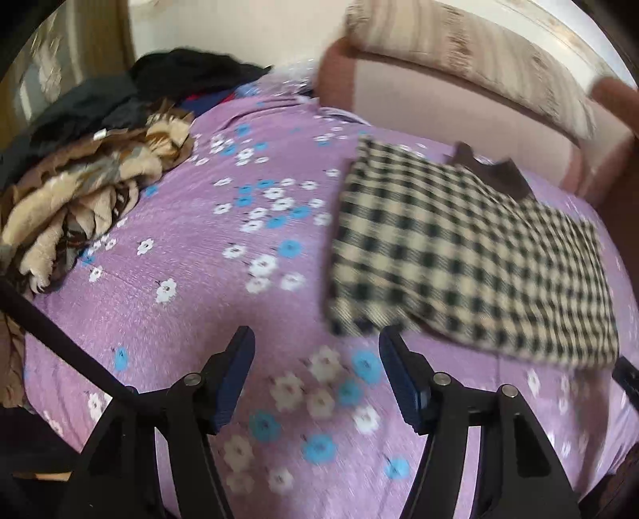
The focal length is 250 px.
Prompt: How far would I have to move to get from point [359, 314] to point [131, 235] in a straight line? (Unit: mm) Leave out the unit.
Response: 291

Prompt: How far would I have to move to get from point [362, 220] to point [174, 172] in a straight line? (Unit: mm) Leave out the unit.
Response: 320

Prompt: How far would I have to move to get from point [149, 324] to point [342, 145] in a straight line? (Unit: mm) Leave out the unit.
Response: 390

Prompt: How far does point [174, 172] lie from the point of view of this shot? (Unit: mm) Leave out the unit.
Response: 333

